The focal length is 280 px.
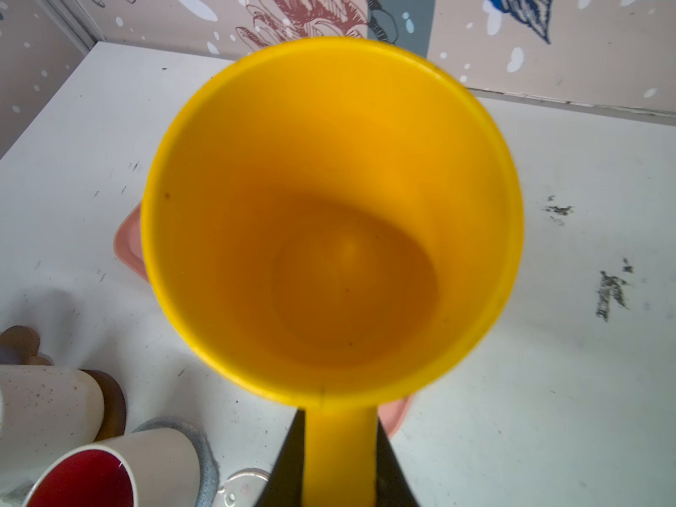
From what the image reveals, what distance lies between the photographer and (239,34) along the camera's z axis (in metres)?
0.460

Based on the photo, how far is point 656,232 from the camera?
29.6 centimetres

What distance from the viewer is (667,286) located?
0.277m

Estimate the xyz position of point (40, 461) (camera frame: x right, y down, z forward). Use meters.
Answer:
(-0.226, 0.148, 0.216)

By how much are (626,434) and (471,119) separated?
0.322 m

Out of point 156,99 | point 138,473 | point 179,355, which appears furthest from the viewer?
point 156,99

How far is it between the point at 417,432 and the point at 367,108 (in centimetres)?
26.5

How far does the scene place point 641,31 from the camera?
31.0 cm

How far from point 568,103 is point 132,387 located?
618 millimetres

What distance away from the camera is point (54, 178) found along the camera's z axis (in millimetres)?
410

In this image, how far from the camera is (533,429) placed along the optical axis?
9.79 inches

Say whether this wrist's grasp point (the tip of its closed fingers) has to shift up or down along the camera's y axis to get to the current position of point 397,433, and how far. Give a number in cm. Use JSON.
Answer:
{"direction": "down", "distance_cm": 10.2}

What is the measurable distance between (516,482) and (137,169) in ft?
1.780

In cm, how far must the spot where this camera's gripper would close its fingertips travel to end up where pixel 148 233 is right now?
7.5

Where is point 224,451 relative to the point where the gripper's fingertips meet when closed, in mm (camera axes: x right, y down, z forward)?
(-104, 123, 171)

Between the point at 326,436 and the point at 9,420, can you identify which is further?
the point at 9,420

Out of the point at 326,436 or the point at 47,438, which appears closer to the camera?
the point at 326,436

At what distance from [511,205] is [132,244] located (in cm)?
41.3

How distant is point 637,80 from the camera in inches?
13.62

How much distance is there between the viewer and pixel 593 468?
23.6 cm

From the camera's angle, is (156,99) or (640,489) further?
(156,99)

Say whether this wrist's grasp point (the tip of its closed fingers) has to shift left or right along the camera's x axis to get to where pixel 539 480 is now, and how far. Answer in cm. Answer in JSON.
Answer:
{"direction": "right", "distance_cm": 16.7}

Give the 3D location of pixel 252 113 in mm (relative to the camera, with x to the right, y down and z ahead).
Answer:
(-23, -35, 76)

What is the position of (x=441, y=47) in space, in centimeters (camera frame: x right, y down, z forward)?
(14.1, -26.3, 38.5)

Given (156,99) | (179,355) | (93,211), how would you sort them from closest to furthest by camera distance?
1. (179,355)
2. (93,211)
3. (156,99)

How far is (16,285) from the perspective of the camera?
35.3cm

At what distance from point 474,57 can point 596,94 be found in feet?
0.537
